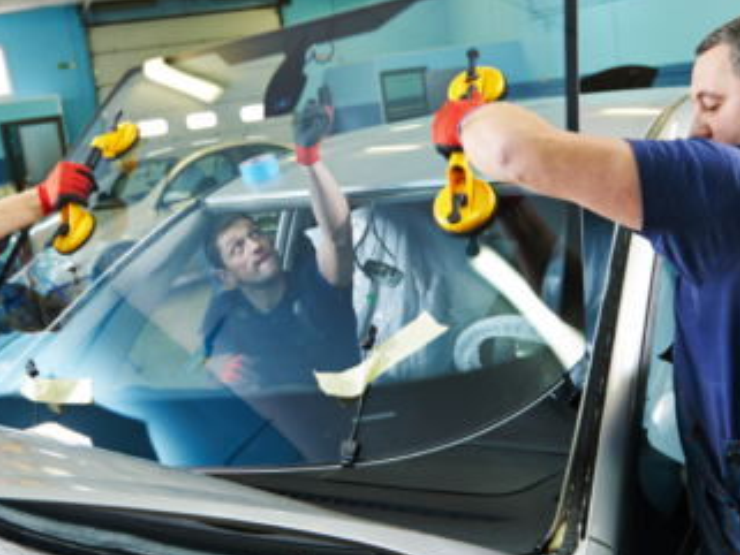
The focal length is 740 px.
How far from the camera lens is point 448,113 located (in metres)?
1.31

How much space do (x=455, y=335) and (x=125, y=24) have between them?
1404cm

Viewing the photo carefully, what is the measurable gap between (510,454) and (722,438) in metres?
0.36

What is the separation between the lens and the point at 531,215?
4.82 ft

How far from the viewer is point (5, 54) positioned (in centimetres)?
1298

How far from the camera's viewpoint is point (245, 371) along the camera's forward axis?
1.52 m

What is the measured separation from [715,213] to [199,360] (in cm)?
104

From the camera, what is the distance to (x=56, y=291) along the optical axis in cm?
175

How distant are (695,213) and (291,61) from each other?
0.99 meters

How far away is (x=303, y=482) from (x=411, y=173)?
2.17 feet

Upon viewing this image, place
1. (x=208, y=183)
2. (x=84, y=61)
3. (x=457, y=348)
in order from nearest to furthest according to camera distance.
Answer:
1. (x=457, y=348)
2. (x=208, y=183)
3. (x=84, y=61)

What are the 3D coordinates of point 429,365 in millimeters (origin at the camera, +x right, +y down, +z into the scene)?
(115, 169, 1458)

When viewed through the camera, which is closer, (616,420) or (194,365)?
(616,420)

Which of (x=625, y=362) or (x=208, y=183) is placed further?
(x=208, y=183)

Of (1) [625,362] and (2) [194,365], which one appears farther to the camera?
(2) [194,365]

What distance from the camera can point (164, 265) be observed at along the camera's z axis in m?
1.77

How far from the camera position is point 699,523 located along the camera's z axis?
123 centimetres

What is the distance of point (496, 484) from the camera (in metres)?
1.31

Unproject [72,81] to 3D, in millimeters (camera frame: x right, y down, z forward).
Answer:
(-5545, -3651, 13406)

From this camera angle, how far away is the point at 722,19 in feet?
32.0

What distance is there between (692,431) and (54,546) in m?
1.03

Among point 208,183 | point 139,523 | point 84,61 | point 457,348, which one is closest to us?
point 139,523

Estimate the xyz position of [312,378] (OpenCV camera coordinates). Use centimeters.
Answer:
(-12, 20, 148)
